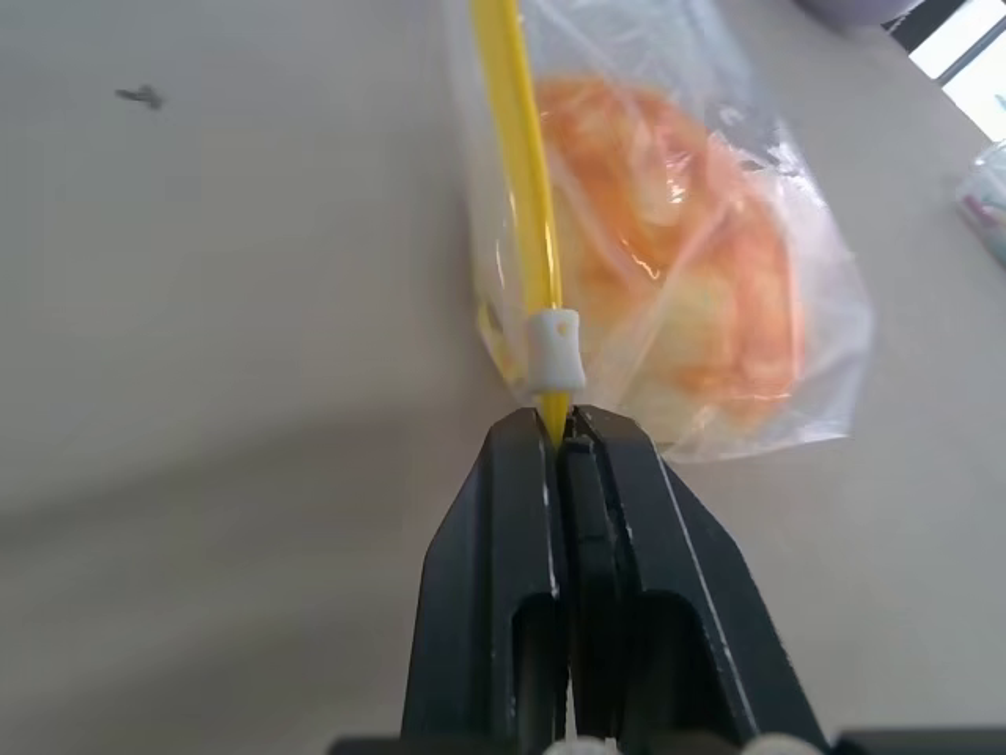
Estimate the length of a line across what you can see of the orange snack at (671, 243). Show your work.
Real size ≈ 8.0 cm
Edge pixels: (643, 89), (705, 421)
Apparent size = √((705 - 643)² + (421 - 89)²) = 338 px
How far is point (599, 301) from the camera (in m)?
0.123
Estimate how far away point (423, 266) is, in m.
0.144
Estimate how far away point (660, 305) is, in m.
0.128
